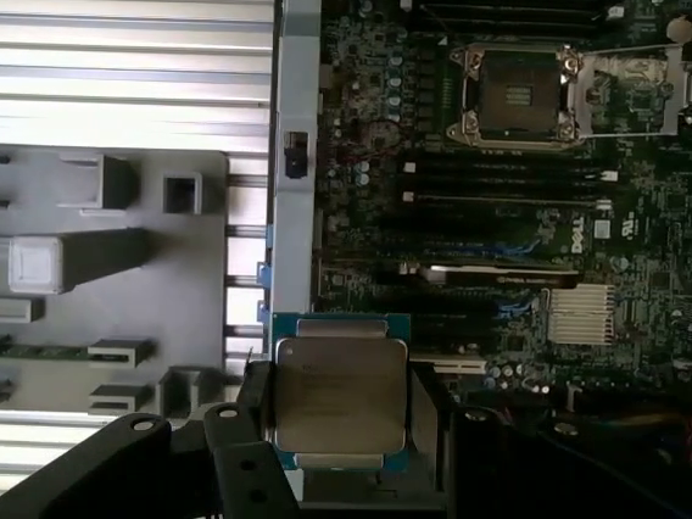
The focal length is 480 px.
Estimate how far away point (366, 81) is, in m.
0.351
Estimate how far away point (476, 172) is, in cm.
35.1
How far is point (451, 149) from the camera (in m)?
0.352
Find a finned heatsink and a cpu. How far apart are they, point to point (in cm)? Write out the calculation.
Finned heatsink: at (581, 313), depth ≈ 35.1 cm
Cpu: at (339, 391), depth ≈ 15.6 cm
Difference in the image plane ≈ 19.3 cm
Depth difference = 35.1 − 15.6 = 19.5 cm
Distance = √(difference in the image plane² + depth difference²) = √(19.3² + 19.5²) = 27.4 cm
